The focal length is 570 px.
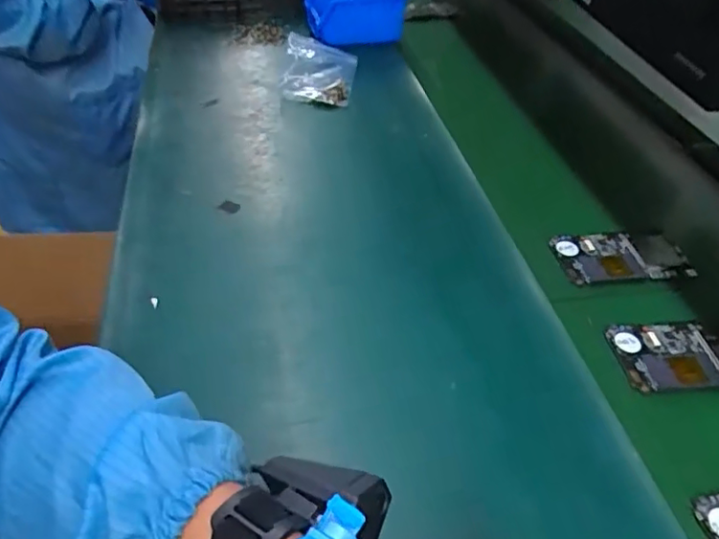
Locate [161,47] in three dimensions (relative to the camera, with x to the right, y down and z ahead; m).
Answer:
(-0.270, -0.303, 0.765)

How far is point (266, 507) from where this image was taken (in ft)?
0.89

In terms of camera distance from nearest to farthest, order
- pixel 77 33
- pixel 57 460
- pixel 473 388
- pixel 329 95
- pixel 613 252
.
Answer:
pixel 57 460 < pixel 473 388 < pixel 613 252 < pixel 329 95 < pixel 77 33

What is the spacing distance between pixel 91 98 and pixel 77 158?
7.43 inches

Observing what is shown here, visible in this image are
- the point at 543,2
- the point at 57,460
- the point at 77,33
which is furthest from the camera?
the point at 543,2

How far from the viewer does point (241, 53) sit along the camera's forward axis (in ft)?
2.61

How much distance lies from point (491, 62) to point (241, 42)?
566 millimetres

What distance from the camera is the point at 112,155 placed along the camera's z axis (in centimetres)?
106.3

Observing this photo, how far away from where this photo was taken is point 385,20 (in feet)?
2.72

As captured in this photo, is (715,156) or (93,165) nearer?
(715,156)

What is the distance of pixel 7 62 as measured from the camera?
2.919 feet

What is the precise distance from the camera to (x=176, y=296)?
1.558 ft

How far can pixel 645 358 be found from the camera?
0.45 meters

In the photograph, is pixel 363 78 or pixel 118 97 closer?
pixel 363 78

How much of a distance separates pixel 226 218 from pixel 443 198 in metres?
0.21

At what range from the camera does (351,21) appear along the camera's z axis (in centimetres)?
81.2

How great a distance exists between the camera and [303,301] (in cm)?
47.2

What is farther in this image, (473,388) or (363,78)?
(363,78)

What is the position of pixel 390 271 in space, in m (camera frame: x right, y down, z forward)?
(0.026, 0.001, 0.483)

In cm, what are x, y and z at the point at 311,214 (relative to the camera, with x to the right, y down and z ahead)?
(-4.5, -5.2, 53.9)

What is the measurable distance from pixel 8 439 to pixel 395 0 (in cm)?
70.4

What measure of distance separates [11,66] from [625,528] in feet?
3.35

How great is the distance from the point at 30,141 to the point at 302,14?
573mm
